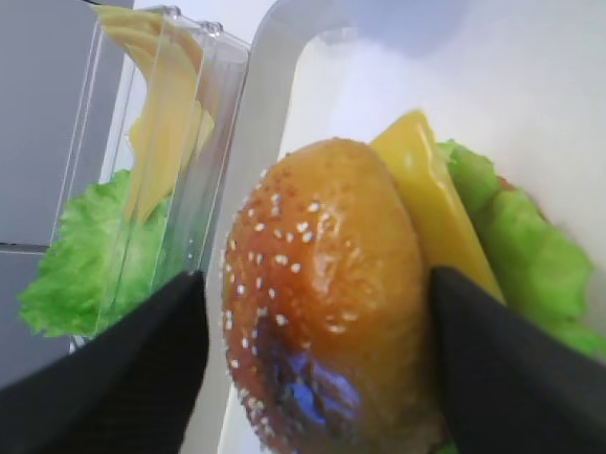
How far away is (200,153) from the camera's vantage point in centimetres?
26.3

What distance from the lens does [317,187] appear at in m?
0.109

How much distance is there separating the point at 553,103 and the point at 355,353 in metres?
0.107

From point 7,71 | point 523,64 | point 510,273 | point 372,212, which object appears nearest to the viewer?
point 372,212

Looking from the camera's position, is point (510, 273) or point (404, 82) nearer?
point (510, 273)

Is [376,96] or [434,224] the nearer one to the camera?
[434,224]

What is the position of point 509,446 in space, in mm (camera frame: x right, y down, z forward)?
(30, 32, 76)

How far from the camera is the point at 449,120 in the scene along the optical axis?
186 millimetres

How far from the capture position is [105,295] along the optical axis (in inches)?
10.04

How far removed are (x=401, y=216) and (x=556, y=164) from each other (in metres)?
0.073

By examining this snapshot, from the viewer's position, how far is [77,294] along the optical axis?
0.299 meters

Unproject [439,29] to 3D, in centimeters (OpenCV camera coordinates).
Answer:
(5.2, -7.5, 19.3)

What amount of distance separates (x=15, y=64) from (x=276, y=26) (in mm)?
532

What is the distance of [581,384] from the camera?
70 millimetres

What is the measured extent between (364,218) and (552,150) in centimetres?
8.4

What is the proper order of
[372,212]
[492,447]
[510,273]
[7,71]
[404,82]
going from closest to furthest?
[492,447]
[372,212]
[510,273]
[404,82]
[7,71]

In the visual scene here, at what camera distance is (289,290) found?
0.352 feet

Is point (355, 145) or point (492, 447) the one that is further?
point (355, 145)

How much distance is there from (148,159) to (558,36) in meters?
0.189

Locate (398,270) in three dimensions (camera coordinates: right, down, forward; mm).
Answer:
(19, 9, 103)

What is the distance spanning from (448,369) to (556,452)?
1.75 inches

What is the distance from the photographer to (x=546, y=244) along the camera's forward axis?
13.1cm

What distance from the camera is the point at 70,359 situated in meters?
0.082
